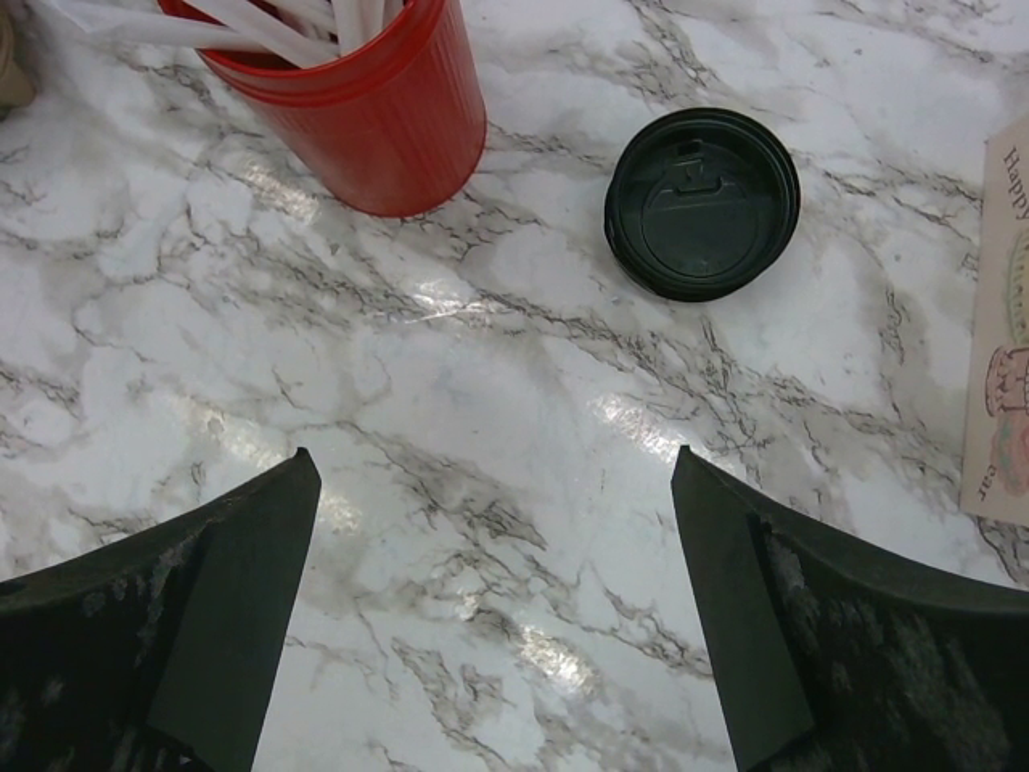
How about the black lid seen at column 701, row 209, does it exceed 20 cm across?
No
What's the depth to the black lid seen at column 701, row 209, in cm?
32.2
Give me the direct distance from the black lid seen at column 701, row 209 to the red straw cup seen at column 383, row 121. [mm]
164
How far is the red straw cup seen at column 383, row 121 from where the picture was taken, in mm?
256
